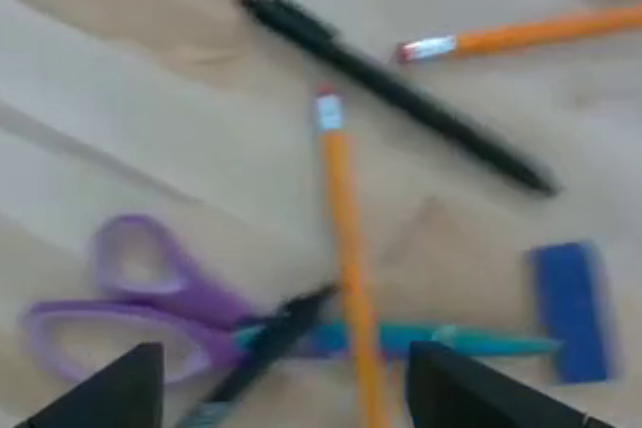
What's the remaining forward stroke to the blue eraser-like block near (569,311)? About 10.4 centimeters, forward only.
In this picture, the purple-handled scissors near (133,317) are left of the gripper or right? My answer: left.
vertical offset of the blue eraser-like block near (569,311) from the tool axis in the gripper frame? You'd move 3.5 centimeters down.
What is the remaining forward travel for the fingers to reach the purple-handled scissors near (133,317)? Estimated 14.5 centimeters.
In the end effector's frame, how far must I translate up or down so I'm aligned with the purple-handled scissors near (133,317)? Move the gripper 5.6 centimeters down.
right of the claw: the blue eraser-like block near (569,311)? Yes.
